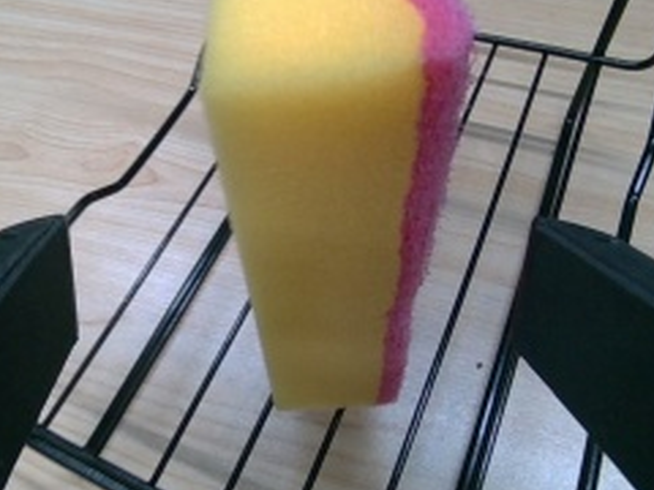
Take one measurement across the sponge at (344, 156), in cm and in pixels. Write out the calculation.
True span: about 2.9 cm
Endpoints: (219, 156), (450, 156)
Span in pixels = 450 - 219 = 231 px
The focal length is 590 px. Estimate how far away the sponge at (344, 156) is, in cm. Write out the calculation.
Depth = focal length * true span / span in pixels = 590 * 2.9 / 231 = 7.4 cm
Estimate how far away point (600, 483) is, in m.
0.161
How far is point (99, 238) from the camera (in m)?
0.237
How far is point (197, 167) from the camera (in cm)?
25.1
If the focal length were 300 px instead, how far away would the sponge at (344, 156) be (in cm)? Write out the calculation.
Depth = focal length * true span / span in pixels = 300 * 2.9 / 231 = 3.8 cm
